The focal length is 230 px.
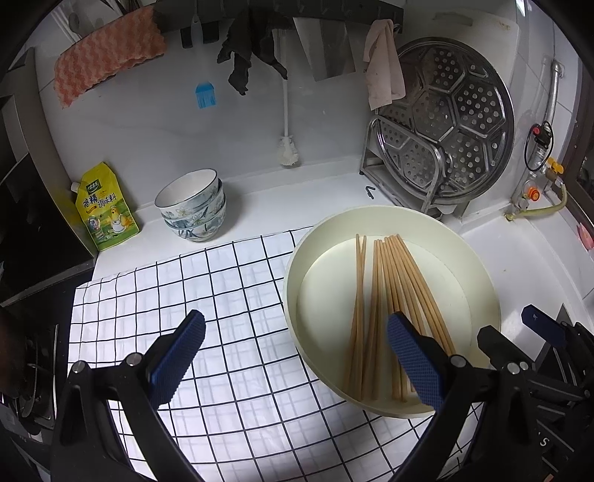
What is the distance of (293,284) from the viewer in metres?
0.270

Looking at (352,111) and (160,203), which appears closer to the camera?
(160,203)

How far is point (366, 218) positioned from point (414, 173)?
158 millimetres

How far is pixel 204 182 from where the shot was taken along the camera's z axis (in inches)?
14.75

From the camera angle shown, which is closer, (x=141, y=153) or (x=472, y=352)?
(x=472, y=352)

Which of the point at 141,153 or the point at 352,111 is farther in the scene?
the point at 352,111

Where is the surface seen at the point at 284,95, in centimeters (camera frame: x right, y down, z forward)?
(-2.1, -28.2, 35.0)

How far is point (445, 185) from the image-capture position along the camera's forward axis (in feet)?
1.058

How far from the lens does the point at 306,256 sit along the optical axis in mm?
300

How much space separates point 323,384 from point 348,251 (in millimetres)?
194

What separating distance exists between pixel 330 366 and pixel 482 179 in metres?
0.341

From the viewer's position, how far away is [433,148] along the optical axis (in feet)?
0.975

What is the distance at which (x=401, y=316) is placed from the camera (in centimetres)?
10.2

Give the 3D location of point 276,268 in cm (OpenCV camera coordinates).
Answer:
(-3.2, 3.1, 35.1)

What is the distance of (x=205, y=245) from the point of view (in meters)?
0.389

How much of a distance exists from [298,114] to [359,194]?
216 millimetres

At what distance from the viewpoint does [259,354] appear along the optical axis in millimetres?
267
